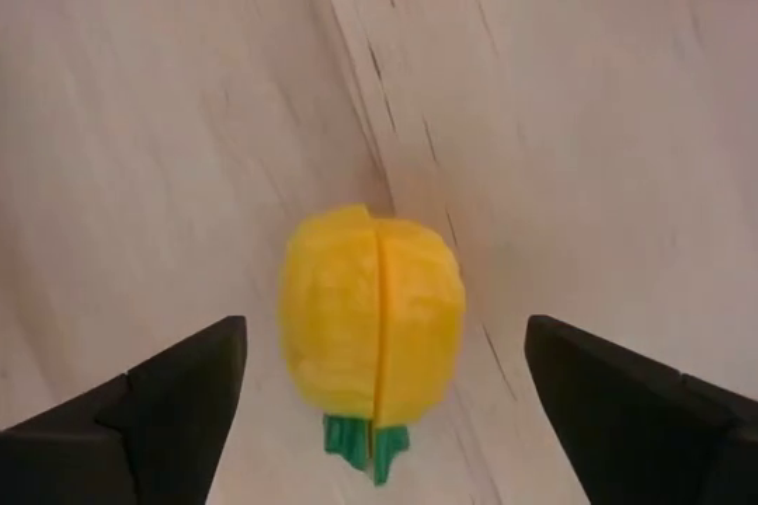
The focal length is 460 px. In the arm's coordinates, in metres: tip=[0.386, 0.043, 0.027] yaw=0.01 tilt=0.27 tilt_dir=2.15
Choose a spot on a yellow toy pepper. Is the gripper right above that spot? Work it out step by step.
Yellow toy pepper: at (371, 310)
Where the gripper would land: (394, 333)
Offset right in the picture ≈ -0.005 m
Offset up in the picture ≈ 0.008 m
Picture right, in the arm's axes = (cos(yaw), sin(yaw)) = (cos(0.01), sin(0.01)) = (1.000, 0.010)
Picture up, in the arm's axes = (-sin(yaw), cos(yaw)) = (-0.010, 1.000)
Move = offset right * picture right + offset up * picture up = -0.005 * (1.000, 0.010) + 0.008 * (-0.010, 1.000) = (-0.005, 0.008) m
New position = tip + move = (0.386, 0.043) + (-0.005, 0.008) = (0.381, 0.051) m
Distance to move = sqrt((-0.005)^2 + 0.008^2) = 0.009 m
Lined up (within 0.02 m)? 0.009 < 0.02, so yes
